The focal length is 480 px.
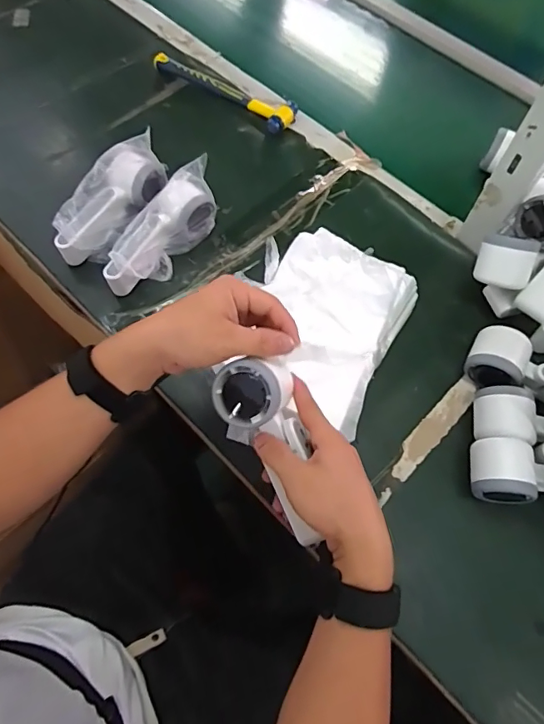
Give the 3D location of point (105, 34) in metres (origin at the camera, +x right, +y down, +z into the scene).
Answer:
(-0.279, -0.549, 0.792)

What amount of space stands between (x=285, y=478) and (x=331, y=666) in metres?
0.136

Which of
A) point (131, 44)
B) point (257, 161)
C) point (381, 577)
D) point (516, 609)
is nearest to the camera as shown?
point (381, 577)

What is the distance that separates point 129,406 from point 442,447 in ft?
1.074

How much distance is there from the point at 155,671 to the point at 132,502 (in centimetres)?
23.9

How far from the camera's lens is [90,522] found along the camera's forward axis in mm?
697

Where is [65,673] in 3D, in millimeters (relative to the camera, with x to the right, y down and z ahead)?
(-199, 300, 467)

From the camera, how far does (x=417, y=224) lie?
62.8 centimetres

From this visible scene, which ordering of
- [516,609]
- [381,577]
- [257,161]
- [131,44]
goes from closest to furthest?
[381,577] < [516,609] < [257,161] < [131,44]

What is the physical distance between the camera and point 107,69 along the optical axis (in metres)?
0.743

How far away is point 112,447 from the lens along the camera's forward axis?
2.582 feet

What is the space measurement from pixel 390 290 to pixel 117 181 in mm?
360

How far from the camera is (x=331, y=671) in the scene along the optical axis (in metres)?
0.347

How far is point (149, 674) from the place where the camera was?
0.544 meters

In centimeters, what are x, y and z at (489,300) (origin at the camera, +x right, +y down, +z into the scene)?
(25.7, -7.4, 56.2)

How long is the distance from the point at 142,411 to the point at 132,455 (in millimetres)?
78

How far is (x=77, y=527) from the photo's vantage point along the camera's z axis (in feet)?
2.267

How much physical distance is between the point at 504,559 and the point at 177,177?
1.779ft

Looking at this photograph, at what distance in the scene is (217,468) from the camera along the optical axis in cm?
118.2

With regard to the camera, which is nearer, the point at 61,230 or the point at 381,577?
the point at 381,577

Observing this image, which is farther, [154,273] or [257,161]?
[257,161]

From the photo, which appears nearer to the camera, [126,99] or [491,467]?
[491,467]

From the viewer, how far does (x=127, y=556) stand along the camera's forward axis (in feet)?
2.179
